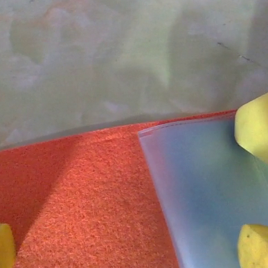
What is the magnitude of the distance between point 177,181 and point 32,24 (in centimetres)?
8.9

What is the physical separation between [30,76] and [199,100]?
0.243 ft

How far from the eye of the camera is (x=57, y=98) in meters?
0.109

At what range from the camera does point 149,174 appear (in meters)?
0.110

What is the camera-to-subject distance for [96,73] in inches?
4.54

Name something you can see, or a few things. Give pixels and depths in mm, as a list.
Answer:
- card holder [80, 205]: 101 mm

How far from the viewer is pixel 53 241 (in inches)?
3.78

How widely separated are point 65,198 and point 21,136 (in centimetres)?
2.9

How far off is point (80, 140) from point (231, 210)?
0.220 ft

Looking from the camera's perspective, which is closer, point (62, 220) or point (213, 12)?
point (62, 220)

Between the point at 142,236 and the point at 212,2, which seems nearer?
the point at 142,236

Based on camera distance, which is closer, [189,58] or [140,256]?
[140,256]

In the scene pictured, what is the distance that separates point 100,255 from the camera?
0.099 metres

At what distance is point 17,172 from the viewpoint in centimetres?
9.9

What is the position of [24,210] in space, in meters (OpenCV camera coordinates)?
(-0.040, 0.028, 0.096)

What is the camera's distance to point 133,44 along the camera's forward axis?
4.83 inches

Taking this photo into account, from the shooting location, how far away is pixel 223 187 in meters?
0.113

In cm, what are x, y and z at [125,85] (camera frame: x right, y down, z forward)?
(-0.4, -2.1, 11.8)
